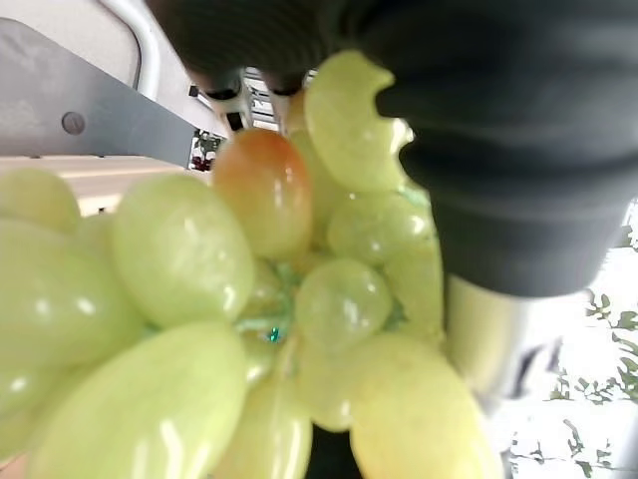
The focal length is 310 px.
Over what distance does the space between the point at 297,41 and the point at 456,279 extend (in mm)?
66

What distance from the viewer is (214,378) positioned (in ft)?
0.22

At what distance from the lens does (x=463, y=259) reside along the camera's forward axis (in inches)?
2.50

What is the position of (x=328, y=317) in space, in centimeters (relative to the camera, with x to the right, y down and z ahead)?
(0.1, 1.7, 8.8)

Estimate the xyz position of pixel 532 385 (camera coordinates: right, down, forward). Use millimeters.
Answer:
(47, 29, 72)

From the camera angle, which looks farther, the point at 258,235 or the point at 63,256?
the point at 258,235

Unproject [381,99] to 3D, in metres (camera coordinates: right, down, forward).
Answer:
(0.012, -0.034, 0.067)

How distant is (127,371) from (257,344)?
34 mm

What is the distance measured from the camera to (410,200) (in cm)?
10.2

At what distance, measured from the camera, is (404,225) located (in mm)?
98

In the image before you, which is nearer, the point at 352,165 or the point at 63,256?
the point at 63,256

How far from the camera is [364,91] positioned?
0.08 meters

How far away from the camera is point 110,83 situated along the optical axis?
0.36 meters

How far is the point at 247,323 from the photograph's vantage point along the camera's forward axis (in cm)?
9.1

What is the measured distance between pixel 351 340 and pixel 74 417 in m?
0.06

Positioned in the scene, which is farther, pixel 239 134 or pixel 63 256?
pixel 239 134

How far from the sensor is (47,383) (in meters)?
0.07

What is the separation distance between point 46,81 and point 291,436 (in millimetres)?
380

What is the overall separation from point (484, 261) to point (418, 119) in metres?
0.03

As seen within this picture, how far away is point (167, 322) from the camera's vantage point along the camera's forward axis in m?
0.07

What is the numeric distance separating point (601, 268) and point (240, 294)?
7.8 centimetres
